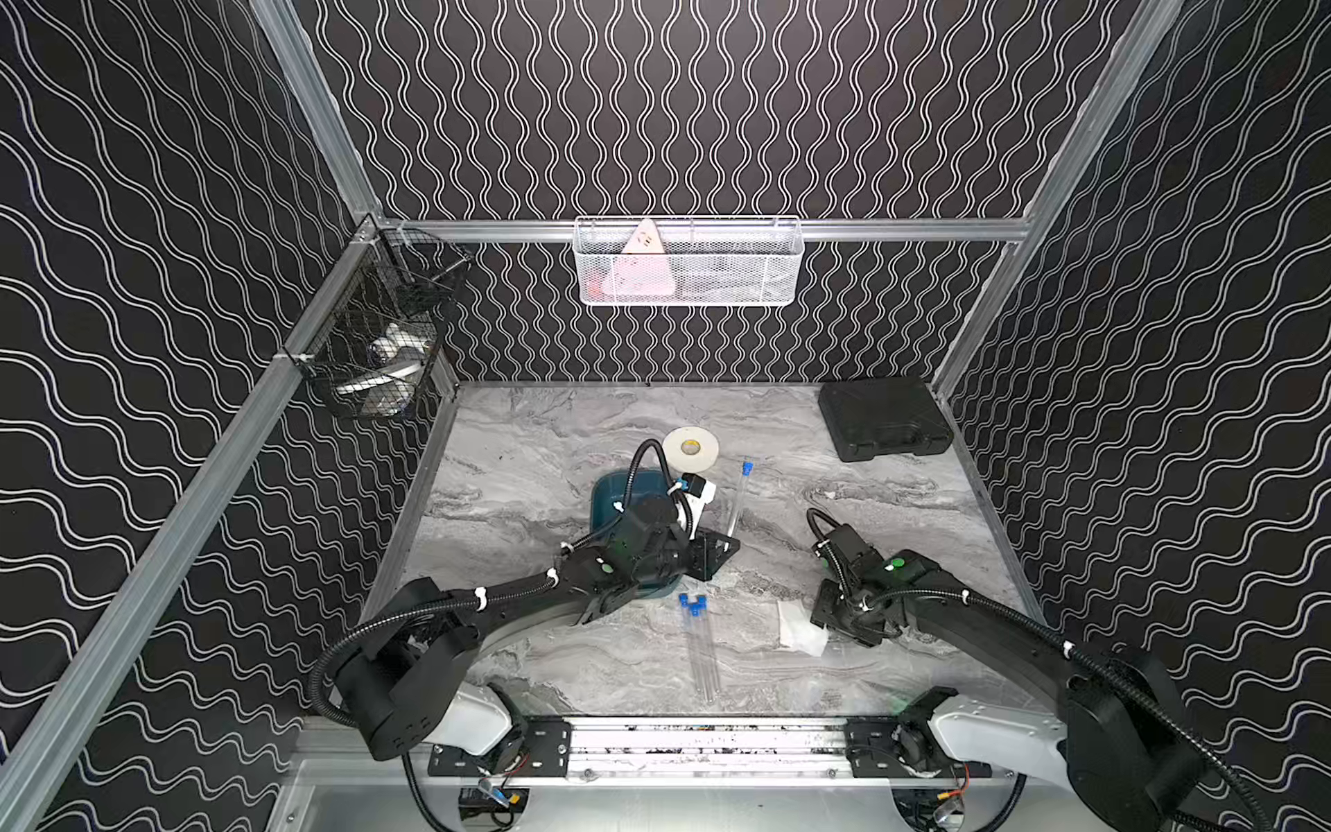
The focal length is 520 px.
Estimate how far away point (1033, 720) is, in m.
0.536
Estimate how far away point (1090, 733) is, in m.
0.415
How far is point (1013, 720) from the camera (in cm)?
55.4
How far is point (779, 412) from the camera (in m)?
1.178
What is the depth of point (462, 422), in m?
1.165
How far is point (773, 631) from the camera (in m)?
0.872
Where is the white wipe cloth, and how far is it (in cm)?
(795, 630), 84.9 cm
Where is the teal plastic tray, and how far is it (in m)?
(609, 488), 0.986 m
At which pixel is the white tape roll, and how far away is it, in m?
(687, 450), 1.109 m
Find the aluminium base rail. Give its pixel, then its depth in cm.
(505, 747), 65.2 cm
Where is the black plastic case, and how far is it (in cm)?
(868, 417), 109.8 cm
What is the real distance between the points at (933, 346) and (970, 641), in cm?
75.2
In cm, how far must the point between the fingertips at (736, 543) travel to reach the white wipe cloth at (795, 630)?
18.8
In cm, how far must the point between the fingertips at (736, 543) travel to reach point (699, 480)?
12.9
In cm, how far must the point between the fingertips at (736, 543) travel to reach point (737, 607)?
16.0
